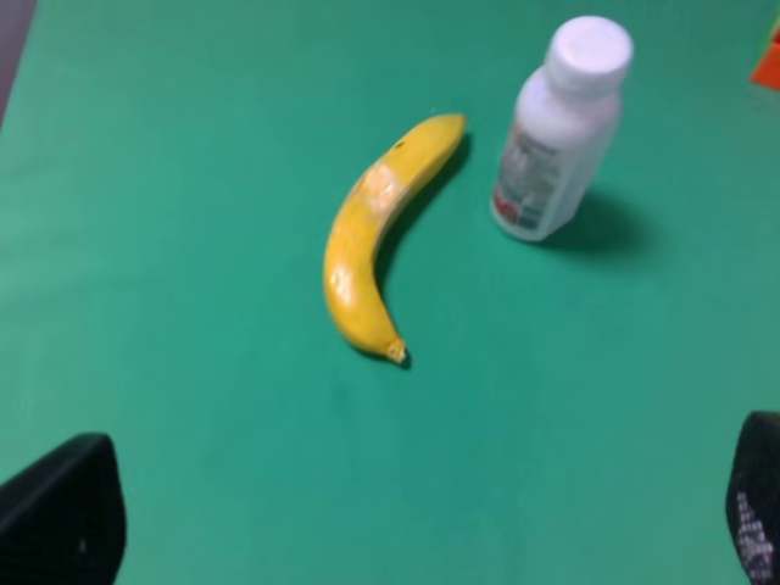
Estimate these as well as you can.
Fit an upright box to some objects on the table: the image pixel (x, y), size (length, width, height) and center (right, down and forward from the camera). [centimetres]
- white plastic bottle: [567, 115]; [4.9, 4.6, 14.8]; [9.3, -8.1, 42.9] cm
- yellow banana: [356, 306]; [17.6, 6.2, 3.0]; [0.1, -4.4, 47.2] cm

